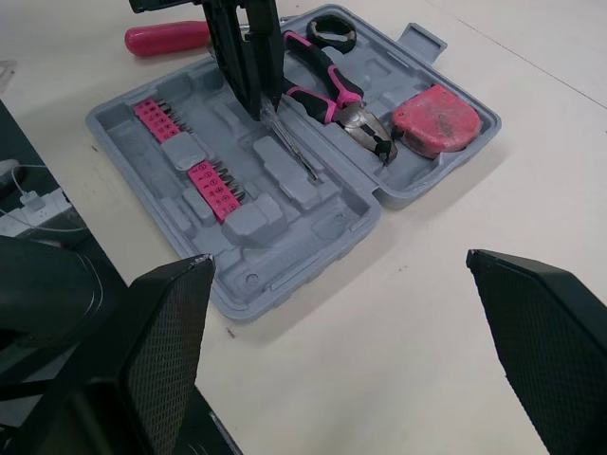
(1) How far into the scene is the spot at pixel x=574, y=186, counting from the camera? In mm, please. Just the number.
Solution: 285
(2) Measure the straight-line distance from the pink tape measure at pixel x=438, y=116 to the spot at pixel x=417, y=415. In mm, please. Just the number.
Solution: 208
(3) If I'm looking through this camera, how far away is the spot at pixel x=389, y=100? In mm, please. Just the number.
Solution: 298
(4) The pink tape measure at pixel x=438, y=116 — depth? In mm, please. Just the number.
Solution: 283
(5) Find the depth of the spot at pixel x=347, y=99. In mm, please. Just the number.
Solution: 292
